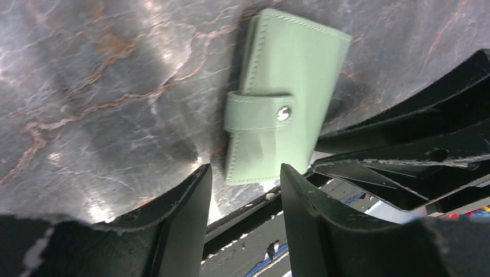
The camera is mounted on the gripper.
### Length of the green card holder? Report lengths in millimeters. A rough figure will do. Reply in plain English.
In the real world, the longest dimension of the green card holder is about 105 millimetres.

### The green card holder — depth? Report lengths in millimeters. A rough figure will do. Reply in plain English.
The green card holder has a depth from the camera of 145 millimetres.

